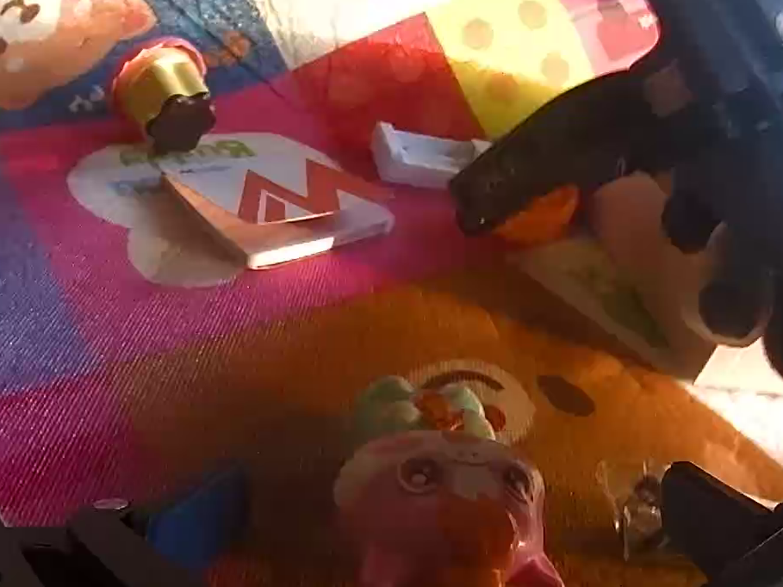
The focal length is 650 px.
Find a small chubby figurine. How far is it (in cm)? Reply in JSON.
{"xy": [438, 513], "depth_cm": 12.4}
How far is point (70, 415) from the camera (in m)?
0.156
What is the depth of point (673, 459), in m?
0.222
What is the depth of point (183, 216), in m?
0.257
